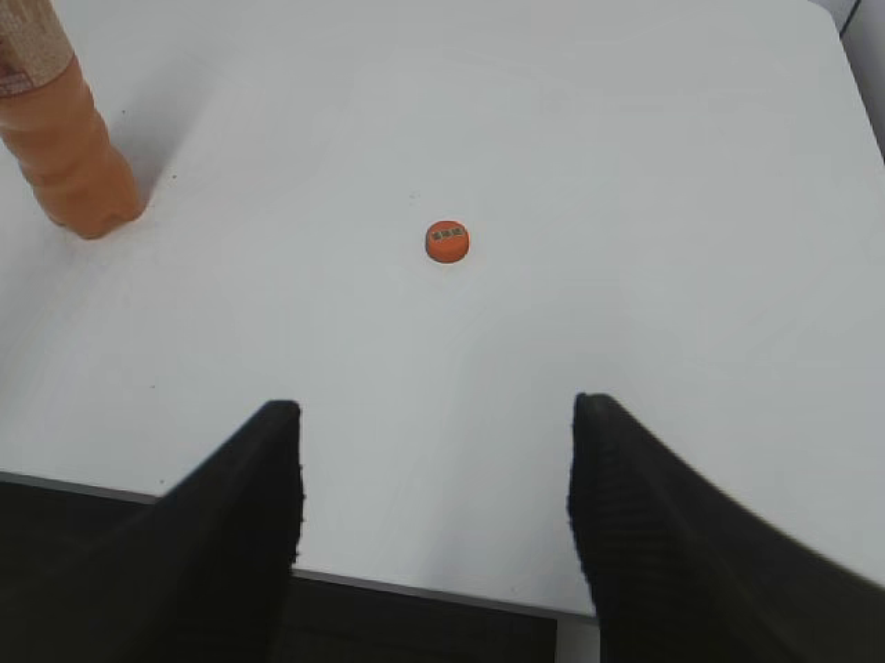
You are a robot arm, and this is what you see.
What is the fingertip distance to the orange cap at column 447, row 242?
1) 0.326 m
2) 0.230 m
1
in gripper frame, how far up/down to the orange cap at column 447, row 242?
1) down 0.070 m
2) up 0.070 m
1
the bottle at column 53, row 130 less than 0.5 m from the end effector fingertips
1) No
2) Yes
2
